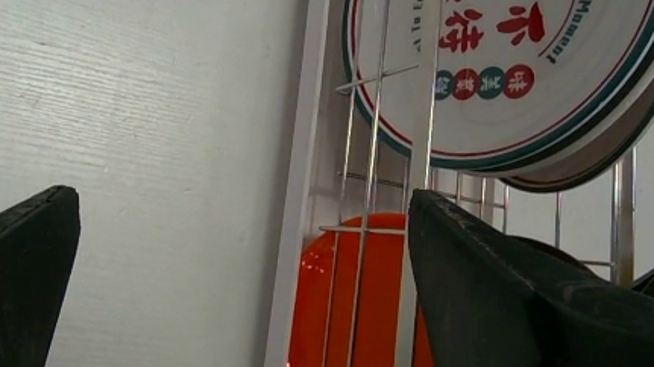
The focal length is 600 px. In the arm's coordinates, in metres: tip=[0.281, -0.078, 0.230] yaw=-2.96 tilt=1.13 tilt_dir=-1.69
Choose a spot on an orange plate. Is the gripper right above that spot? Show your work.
Orange plate: pixel (357, 357)
Going straight down, the gripper lands at: (51, 216)
Gap right in the image ≈ 0.150 m
Gap up in the image ≈ -0.076 m
Image right, in the arm's axes = (cos(yaw), sin(yaw)) = (cos(-2.96), sin(-2.96)) = (-0.984, -0.181)
Image up, in the arm's axes = (-sin(yaw), cos(yaw)) = (0.181, -0.984)
Move = gap right · image right + gap up · image up = 0.150 · (-0.984, -0.181) + (-0.076) · (0.181, -0.984) = (-0.161, 0.048) m
Target = tip + move = (0.281, -0.078) + (-0.161, 0.048) = (0.120, -0.030) m
Distance to move = √((-0.161)² + 0.048²) = 0.168 m
Lined up (within 0.02 m)? 0.168 ≥ 0.02, so no
